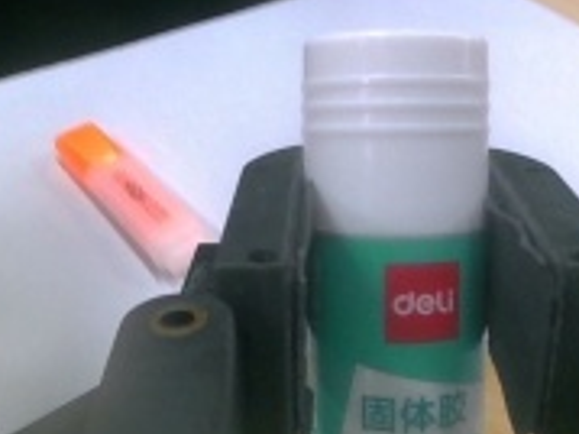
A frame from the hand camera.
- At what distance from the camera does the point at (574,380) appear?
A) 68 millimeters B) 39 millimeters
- A
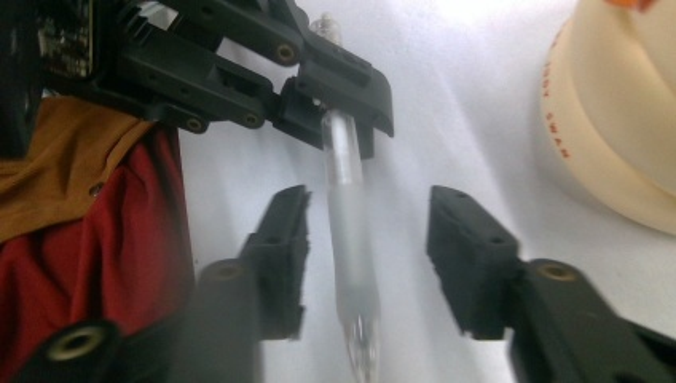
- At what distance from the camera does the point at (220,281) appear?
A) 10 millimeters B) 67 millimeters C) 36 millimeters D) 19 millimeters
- B
